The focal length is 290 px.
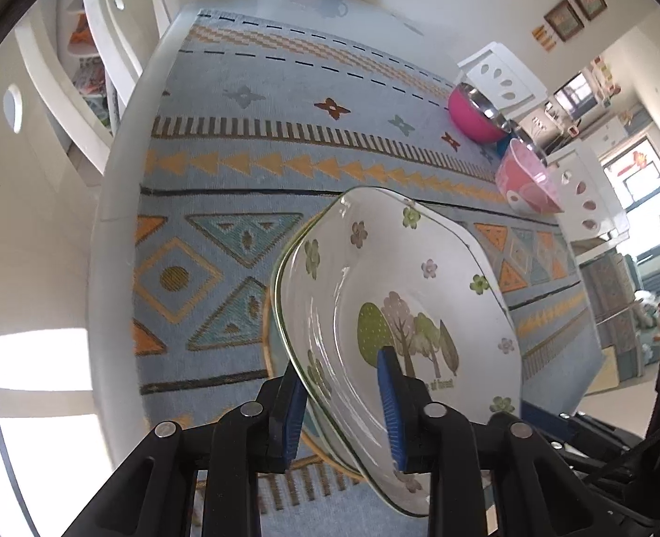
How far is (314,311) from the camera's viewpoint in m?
0.136

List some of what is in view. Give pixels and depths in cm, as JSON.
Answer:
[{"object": "magenta steel bowl", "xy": [474, 117], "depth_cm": 36.0}, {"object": "gold-rimmed plate", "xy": [266, 343], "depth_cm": 16.9}, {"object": "pink bowl", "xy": [526, 187], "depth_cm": 32.6}]

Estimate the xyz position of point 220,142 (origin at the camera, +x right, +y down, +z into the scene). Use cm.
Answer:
(-9.1, -10.5, 21.2)

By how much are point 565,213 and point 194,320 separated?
1.007 metres

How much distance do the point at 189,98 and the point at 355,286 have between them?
235mm

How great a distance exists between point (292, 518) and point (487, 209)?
0.393m

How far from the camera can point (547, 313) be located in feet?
1.057

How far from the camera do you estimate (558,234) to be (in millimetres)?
456

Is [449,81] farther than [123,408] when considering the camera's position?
Yes

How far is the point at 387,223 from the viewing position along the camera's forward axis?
0.185 m

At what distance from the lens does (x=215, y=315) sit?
16.2 cm

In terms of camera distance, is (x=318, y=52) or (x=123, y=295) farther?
(x=318, y=52)

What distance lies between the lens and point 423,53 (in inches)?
22.33

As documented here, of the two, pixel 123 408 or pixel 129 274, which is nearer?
pixel 123 408

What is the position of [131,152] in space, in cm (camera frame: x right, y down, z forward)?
(-15.6, -9.2, 17.5)

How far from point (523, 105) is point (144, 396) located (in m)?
1.162

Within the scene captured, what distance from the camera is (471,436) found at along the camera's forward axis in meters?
0.060

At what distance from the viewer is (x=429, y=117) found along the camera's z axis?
38.3 cm
